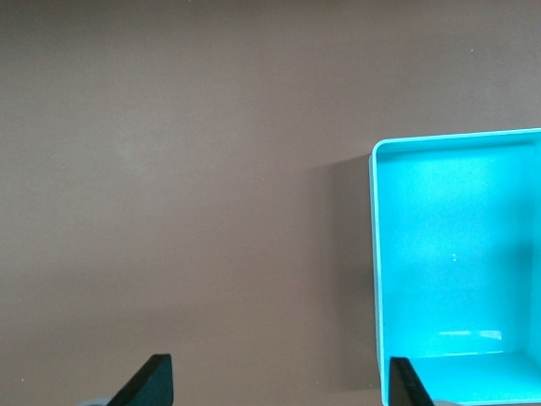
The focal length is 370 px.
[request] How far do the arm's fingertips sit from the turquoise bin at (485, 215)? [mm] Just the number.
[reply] 425
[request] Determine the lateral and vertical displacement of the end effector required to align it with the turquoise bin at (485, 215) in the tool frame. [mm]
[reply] 253 right / 41 up
